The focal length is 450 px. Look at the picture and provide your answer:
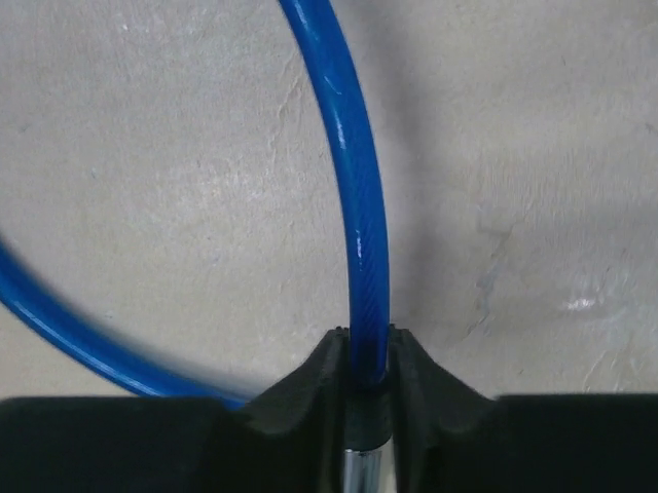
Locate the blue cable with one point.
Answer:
[364,226]

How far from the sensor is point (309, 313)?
0.173 m

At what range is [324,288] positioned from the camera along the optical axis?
0.169 metres

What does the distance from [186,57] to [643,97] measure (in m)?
0.152

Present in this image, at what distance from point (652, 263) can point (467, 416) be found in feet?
0.384

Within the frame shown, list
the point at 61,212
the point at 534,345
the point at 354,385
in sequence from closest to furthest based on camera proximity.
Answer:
the point at 354,385 → the point at 534,345 → the point at 61,212

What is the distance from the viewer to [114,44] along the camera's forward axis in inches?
6.43

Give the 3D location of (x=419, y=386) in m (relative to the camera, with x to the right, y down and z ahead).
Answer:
(0.019, 0.029, 0.090)

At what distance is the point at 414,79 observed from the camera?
0.146m

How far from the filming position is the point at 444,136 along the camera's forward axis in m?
0.148

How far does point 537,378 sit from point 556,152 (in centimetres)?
8.4

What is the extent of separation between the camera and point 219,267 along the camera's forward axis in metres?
0.176

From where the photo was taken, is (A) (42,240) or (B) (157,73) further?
(A) (42,240)

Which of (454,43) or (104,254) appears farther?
(104,254)

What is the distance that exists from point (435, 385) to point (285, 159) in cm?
10.0

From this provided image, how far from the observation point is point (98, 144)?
17.3 cm

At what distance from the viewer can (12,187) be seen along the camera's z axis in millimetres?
184

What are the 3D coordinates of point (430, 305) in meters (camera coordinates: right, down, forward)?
(0.038, 0.022, 0.163)
